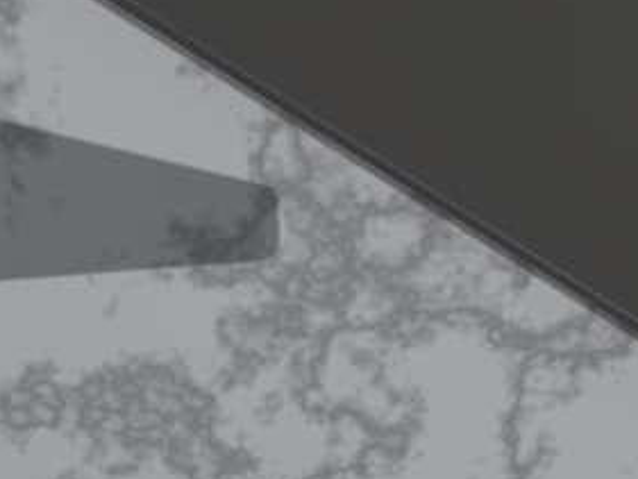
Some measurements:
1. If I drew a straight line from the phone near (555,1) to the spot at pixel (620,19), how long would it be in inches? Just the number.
0.4
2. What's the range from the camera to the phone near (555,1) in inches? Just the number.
6.4
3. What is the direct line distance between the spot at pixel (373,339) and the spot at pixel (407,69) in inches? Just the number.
1.8
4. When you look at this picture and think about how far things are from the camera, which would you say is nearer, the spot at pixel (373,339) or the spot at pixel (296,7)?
spot at pixel (296,7)
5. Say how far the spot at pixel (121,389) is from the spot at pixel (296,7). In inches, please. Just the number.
2.6
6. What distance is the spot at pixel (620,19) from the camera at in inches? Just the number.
6.5
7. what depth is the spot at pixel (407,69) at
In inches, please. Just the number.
6.5
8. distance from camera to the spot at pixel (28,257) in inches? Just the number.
6.9
